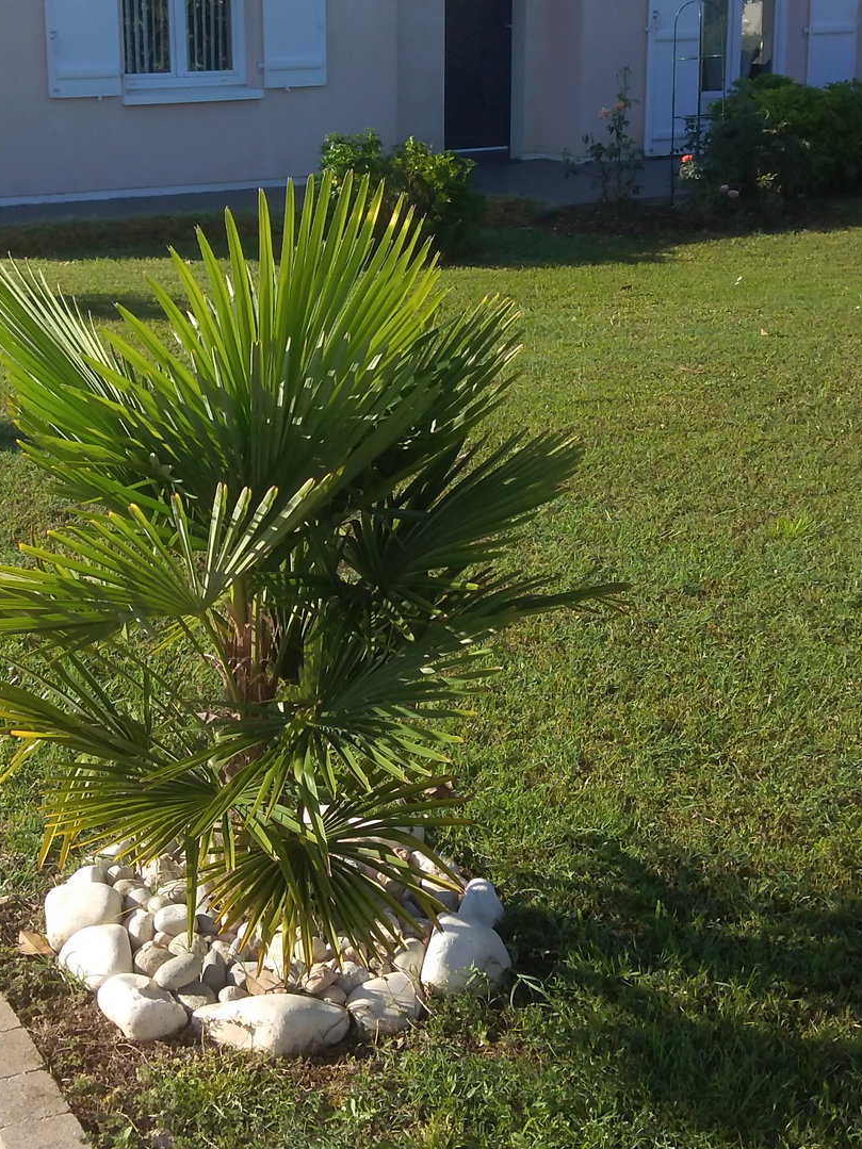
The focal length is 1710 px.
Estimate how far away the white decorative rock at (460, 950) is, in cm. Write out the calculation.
Edge pixels: (421, 967), (511, 966)
Physical span ~ 15.1 cm
Span in pixels = sqrt((511 - 421)**2 + (967 - 966)**2) = 90 px
Depth = focal length * physical span / span in pixels = 1710 * 15.1 / 90 = 286.9 cm
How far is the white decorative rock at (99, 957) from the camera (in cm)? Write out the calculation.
Edge pixels: (56, 957), (132, 957)
Physical span ~ 13.0 cm
Span in pixels = 132 - 56 = 76 px
Depth = focal length * physical span / span in pixels = 1710 * 13.0 / 76 = 292.5 cm
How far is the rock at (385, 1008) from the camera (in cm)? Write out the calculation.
Edge pixels: (353, 1021), (417, 989)
Physical span ~ 13.0 cm
Span in pixels = sqrt((417 - 353)**2 + (1021 - 989)**2) = 72 px
Depth = focal length * physical span / span in pixels = 1710 * 13.0 / 72 = 308.8 cm
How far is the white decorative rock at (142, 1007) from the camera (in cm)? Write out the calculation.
Edge pixels: (109, 976), (170, 1036)
Physical span ~ 13.8 cm
Span in pixels = sqrt((170 - 109)**2 + (1036 - 976)**2) = 86 px
Depth = focal length * physical span / span in pixels = 1710 * 13.8 / 86 = 274.4 cm
